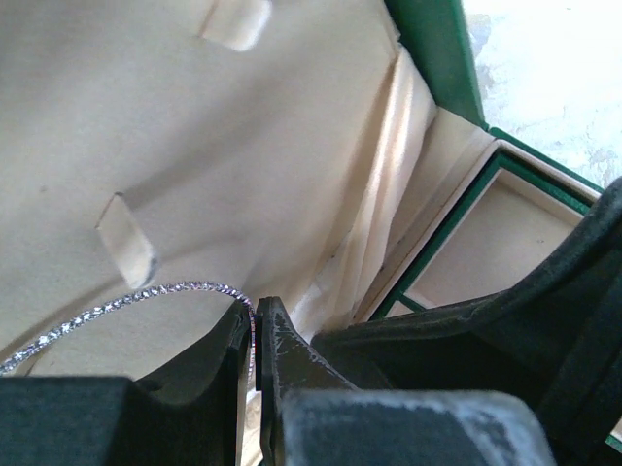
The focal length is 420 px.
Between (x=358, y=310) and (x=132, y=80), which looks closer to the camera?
(x=132, y=80)

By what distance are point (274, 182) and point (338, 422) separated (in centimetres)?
9.6

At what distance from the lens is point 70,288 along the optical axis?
0.09 meters

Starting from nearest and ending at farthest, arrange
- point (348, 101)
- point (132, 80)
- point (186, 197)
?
1. point (132, 80)
2. point (186, 197)
3. point (348, 101)

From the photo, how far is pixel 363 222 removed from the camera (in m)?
0.15

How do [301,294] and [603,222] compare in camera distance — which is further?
[301,294]

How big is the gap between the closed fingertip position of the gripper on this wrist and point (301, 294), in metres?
0.03

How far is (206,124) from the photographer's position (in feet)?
0.30

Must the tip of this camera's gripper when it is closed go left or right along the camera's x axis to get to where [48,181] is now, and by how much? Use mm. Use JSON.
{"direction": "left", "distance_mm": 30}

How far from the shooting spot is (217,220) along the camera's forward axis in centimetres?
11.4

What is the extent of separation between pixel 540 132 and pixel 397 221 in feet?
0.32

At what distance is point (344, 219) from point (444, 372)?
2.75 inches

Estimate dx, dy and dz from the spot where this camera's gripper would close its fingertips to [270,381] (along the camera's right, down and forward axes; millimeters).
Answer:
(11, 1, -70)

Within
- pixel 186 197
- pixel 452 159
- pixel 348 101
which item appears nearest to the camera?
pixel 186 197

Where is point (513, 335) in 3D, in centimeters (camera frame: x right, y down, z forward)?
(4.3, 2.2, 9.2)

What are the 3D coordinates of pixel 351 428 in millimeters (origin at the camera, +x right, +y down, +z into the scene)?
(3, 15, 31)

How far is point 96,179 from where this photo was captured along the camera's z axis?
79 mm

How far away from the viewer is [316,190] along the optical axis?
141 millimetres

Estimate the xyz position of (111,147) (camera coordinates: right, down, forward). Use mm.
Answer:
(-39, -17, 78)

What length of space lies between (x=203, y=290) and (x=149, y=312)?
19 mm

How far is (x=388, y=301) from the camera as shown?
0.572ft

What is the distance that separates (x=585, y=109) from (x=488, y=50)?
53 millimetres

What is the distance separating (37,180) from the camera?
0.236ft

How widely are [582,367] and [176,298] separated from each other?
0.10 m

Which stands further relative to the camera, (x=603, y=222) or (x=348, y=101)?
(x=348, y=101)

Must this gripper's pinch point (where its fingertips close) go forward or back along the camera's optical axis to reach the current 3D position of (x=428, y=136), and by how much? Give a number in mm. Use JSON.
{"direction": "forward", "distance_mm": 19}

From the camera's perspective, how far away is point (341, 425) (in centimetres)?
3.1
